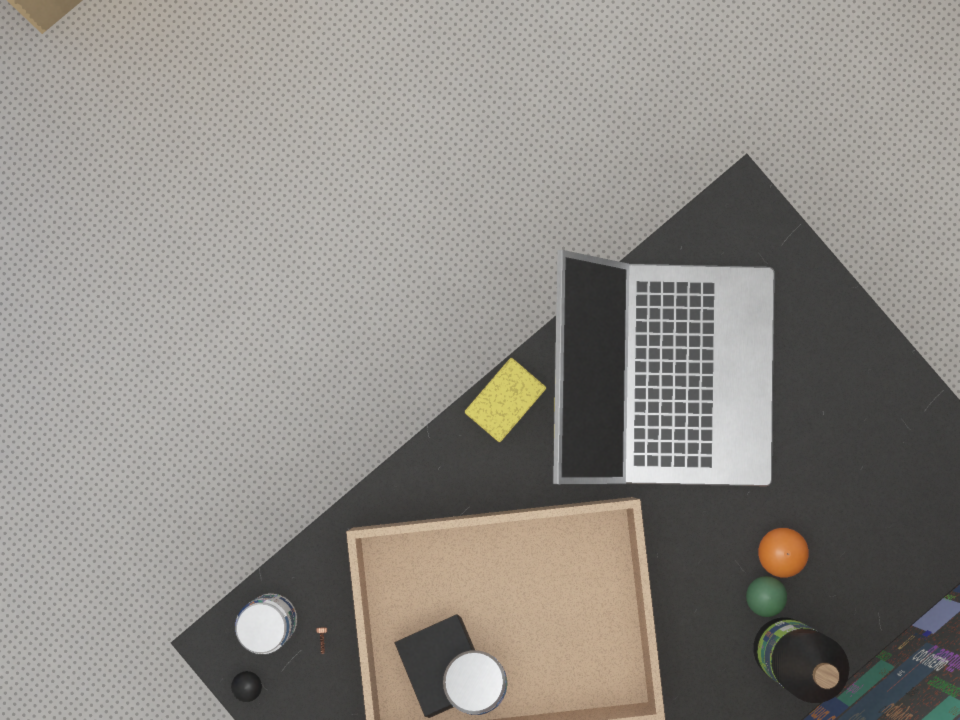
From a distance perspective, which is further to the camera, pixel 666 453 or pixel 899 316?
pixel 899 316

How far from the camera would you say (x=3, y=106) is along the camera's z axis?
3232 millimetres

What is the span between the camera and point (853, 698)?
101.80 inches

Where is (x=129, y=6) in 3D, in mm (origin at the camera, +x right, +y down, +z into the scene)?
(-635, -640, 3241)

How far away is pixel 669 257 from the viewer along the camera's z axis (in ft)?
8.406

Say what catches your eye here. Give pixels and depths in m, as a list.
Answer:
- sponge (505, 400): 2.519 m
- ball (246, 686): 2.489 m

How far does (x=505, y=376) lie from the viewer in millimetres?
2521

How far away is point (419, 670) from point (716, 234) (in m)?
0.746

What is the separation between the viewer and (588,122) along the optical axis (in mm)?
3231

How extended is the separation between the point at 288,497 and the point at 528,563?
2.554 ft

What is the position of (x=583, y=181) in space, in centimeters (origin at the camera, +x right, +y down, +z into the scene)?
(18.7, -32.2, 322.6)

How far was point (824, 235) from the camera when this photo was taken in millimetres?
3222

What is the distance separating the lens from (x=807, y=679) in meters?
2.257

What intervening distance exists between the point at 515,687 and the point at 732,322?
1.975 ft

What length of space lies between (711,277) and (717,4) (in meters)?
0.877

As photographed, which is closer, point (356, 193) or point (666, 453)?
point (666, 453)

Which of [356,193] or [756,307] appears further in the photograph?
[356,193]

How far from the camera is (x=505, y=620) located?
253.3 cm
